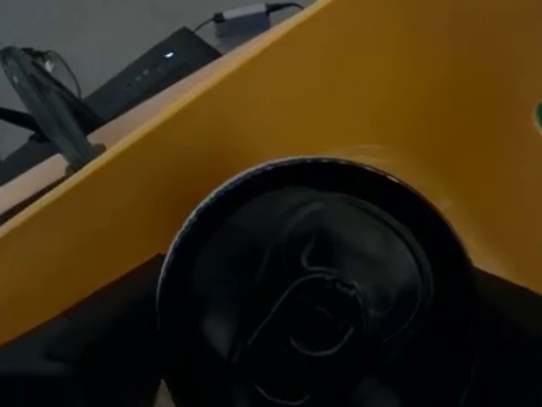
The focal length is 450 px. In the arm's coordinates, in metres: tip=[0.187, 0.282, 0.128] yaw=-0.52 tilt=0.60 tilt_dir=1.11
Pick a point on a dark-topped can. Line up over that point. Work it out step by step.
Dark-topped can: pixel (317, 305)
Spot straight below the gripper: (293, 274)
Offset right in the picture: about 0.004 m
Offset up in the picture: about -0.008 m
Picture right, in the arm's axes = (cos(yaw), sin(yaw)) = (cos(-0.52), sin(-0.52)) = (0.868, -0.497)
Picture up, in the arm's axes = (-sin(yaw), cos(yaw)) = (0.497, 0.868)
Move = offset right * picture right + offset up * picture up = 0.004 * (0.868, -0.497) + (-0.008) * (0.497, 0.868) = (-0.001, -0.009) m
New position = tip + move = (0.187, 0.282) + (-0.001, -0.009) = (0.186, 0.273) m
Distance to move = sqrt((-0.001)^2 + (-0.009)^2) = 0.009 m
Lined up before moving (within 0.02 m)? 0.009 < 0.02, so yes
